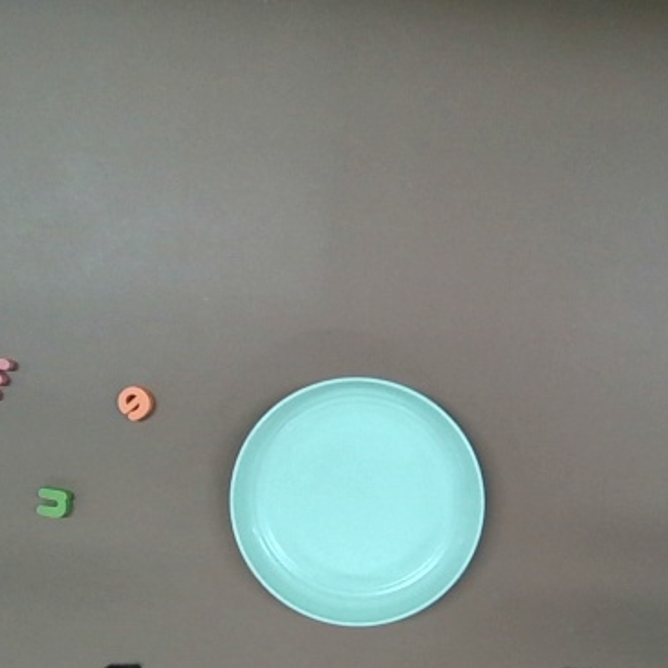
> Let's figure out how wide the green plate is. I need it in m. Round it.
roughly 0.20 m
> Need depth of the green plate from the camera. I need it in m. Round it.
roughly 0.57 m
